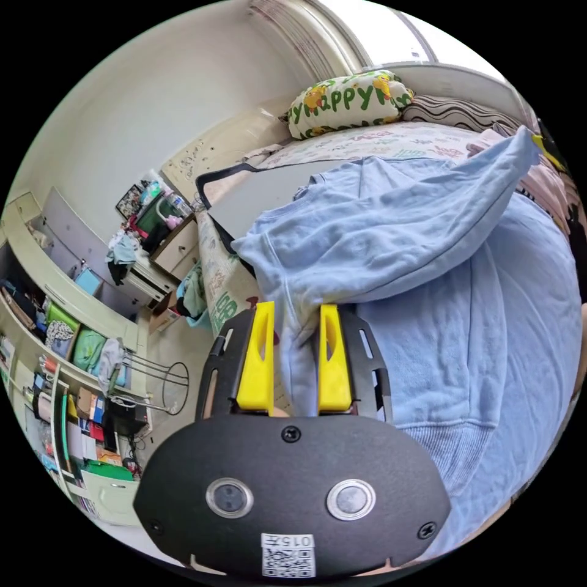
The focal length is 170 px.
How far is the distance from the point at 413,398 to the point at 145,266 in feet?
6.081

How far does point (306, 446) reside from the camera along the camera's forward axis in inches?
1.65

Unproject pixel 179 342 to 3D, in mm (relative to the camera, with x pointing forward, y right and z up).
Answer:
(1187, -942, -354)

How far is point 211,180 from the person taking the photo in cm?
101.2

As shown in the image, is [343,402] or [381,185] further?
[381,185]

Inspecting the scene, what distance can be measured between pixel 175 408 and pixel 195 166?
2130mm

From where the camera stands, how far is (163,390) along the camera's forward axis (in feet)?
3.308

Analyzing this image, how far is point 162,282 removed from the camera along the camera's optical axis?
136.0 centimetres

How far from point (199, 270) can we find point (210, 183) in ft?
2.276

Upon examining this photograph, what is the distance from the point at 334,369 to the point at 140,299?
259.2 centimetres

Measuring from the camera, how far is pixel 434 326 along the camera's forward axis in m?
0.120

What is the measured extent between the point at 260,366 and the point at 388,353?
11.2 centimetres

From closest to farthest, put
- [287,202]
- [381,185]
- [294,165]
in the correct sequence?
[381,185] < [287,202] < [294,165]

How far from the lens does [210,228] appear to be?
0.714m

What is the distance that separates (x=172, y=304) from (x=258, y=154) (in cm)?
152.4

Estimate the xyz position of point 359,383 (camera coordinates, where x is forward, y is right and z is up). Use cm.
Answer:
(6.7, 2.8, -3.7)

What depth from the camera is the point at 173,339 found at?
1.260m

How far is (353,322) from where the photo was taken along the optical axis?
99 mm

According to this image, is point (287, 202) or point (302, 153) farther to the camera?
point (302, 153)

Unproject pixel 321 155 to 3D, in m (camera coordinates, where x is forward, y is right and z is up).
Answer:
(0.628, 0.122, 0.666)

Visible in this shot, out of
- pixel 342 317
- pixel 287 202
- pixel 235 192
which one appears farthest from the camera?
pixel 235 192

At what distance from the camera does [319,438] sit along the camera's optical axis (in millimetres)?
44

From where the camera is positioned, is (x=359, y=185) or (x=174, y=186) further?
(x=174, y=186)
